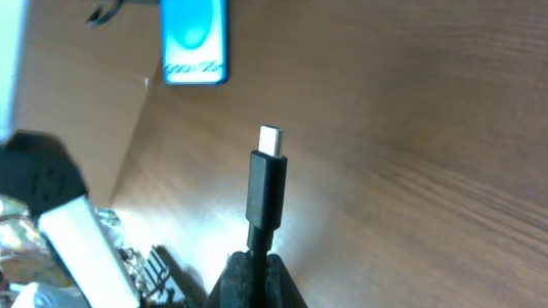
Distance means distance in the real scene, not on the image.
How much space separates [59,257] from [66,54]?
62.7 cm

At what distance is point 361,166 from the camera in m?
0.427

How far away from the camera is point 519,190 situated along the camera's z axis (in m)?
0.309

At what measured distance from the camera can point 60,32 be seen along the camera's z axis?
0.778m

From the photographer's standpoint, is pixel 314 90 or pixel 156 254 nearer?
pixel 314 90

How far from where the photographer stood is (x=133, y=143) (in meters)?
0.948

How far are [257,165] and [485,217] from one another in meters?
0.317

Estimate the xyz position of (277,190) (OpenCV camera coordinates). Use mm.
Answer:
(1, 10, 88)

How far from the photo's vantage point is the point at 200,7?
0.257 m

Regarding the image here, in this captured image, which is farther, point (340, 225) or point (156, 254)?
point (156, 254)

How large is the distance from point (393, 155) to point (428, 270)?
0.131 metres

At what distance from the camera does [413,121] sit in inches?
15.44

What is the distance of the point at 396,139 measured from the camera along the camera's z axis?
401 millimetres

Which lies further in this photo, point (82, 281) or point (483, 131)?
point (82, 281)

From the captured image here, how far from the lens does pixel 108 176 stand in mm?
965

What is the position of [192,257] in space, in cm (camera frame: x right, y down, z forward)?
(-15.6, 19.7, 63.0)

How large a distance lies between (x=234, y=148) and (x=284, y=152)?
0.128 metres

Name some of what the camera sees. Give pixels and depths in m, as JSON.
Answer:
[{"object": "phone", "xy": [195, 27], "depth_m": 0.263}, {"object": "charger", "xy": [266, 184], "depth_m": 0.087}]
